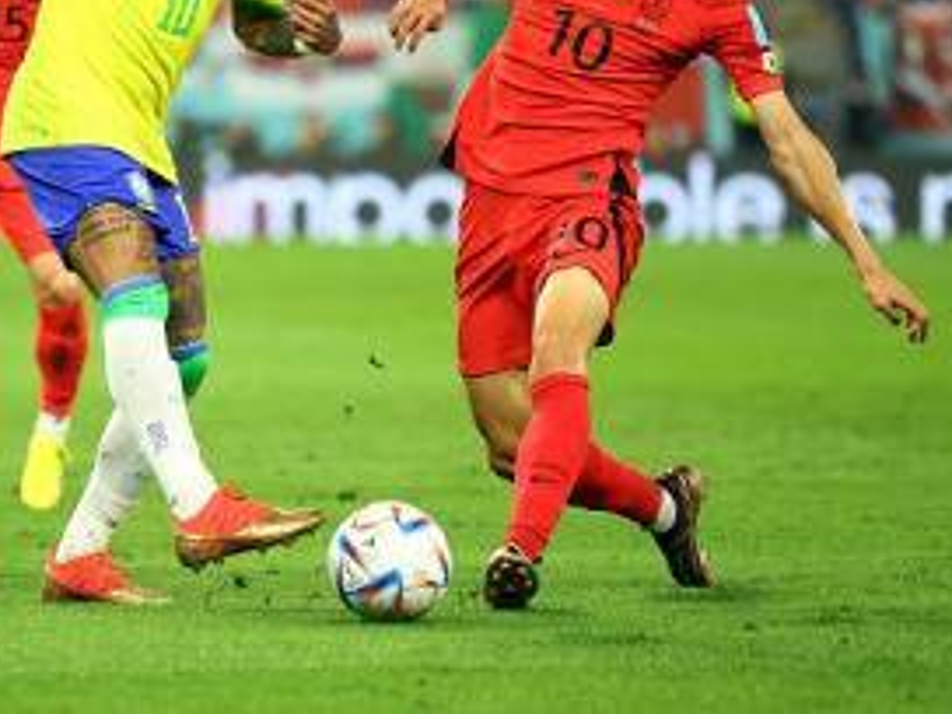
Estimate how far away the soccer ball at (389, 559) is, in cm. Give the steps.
Edge pixels: (326, 559), (452, 559)
Actual size ≈ 31.5 cm
Size in pixels = 452 − 326 = 126 px
Focal length ≈ 6850 px
Distance = focal length × actual size / size in pixels = 6850 × 31.5 / 126 = 1712.5 cm
